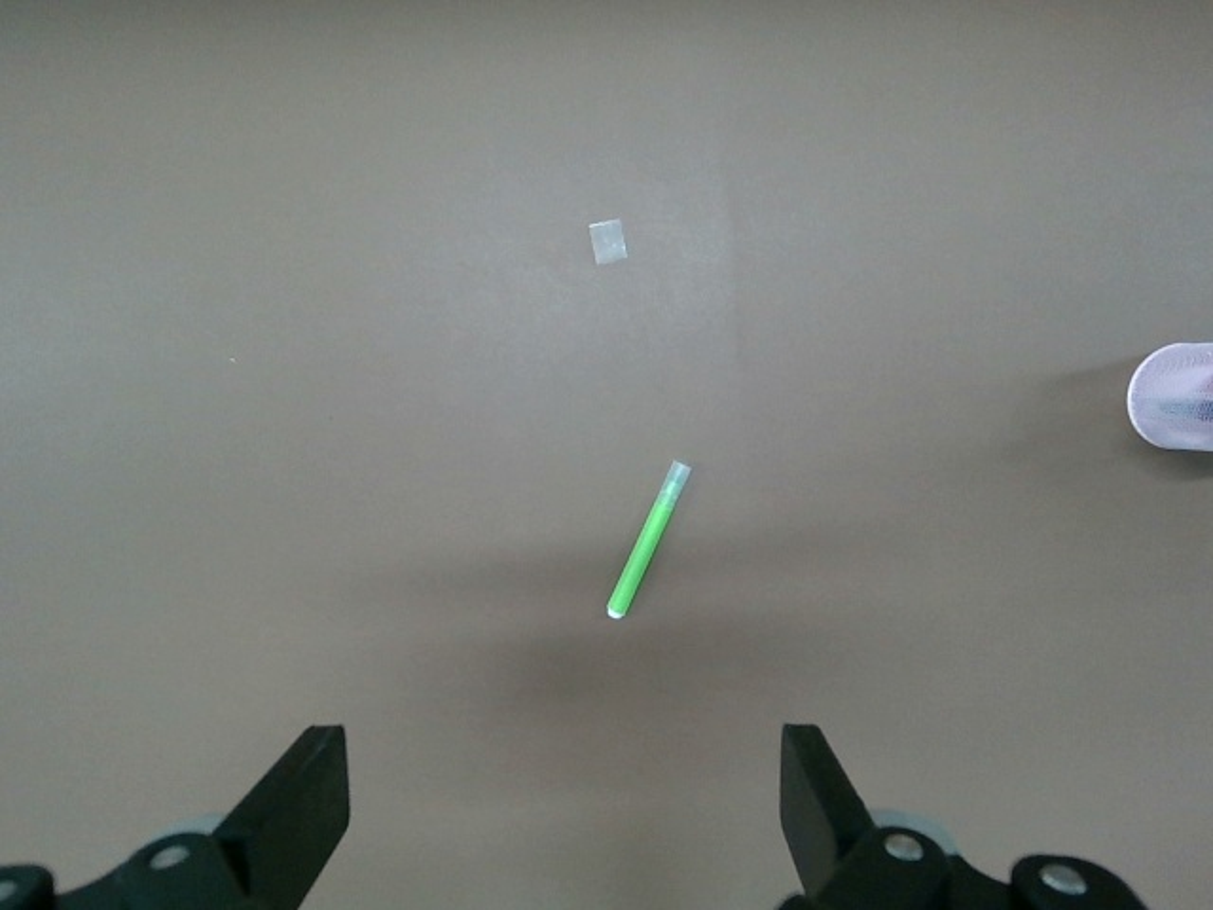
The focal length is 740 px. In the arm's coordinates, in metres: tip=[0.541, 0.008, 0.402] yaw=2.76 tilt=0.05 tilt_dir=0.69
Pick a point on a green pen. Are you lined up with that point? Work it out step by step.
Green pen: pixel (647, 541)
Spot straight below the gripper: (611, 474)
Offset right in the picture ≈ 0.026 m
Offset up in the picture ≈ -0.052 m
Picture right, in the arm's axes = (cos(yaw), sin(yaw)) = (cos(2.76), sin(2.76)) = (-0.928, 0.372)
Picture up, in the arm's axes = (-sin(yaw), cos(yaw)) = (-0.372, -0.928)
Move = offset right * picture right + offset up * picture up = 0.026 * (-0.928, 0.372) + (-0.052) * (-0.372, -0.928) = (-0.005, 0.058) m
New position = tip + move = (0.541, 0.008) + (-0.005, 0.058) = (0.536, 0.066) m
Distance to move = sqrt((-0.005)^2 + 0.058^2) = 0.058 m
Lined up (within 0.02 m)? 0.058 >= 0.02, so no
